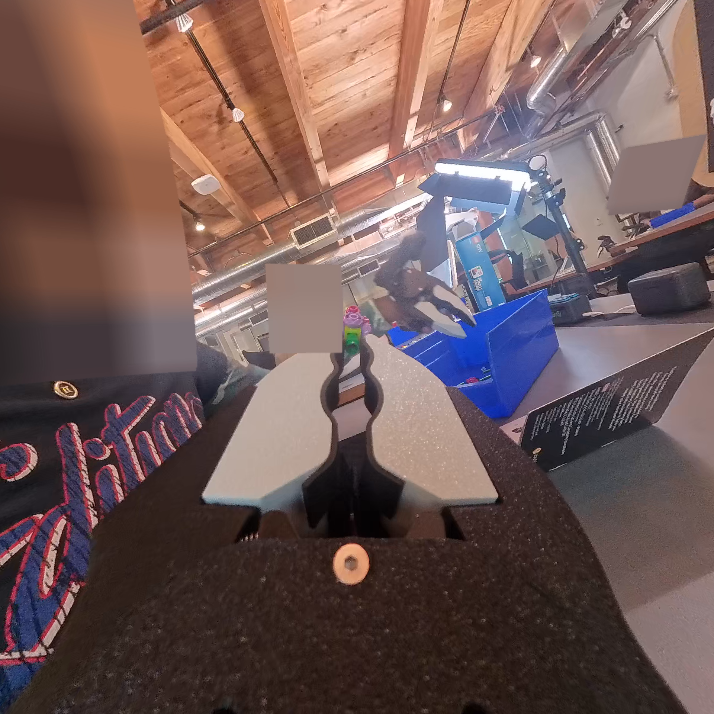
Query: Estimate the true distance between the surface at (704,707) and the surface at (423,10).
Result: About 382.7 centimeters apart.
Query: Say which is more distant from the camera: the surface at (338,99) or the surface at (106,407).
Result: The surface at (338,99) is deeper.
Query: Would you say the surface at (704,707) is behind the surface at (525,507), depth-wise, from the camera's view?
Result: yes
